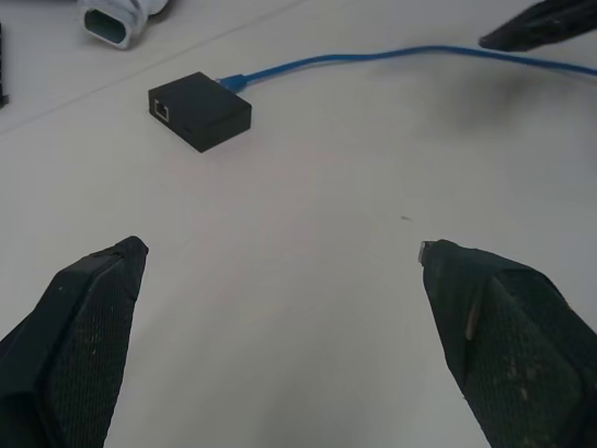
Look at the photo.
Planning a pinch grasp on the small black box at pixel (x=194, y=105): how wide is it? -> 5.8 cm
What is the depth value of the small black box at pixel (x=194, y=105)? -> 27.3 cm, roughly.
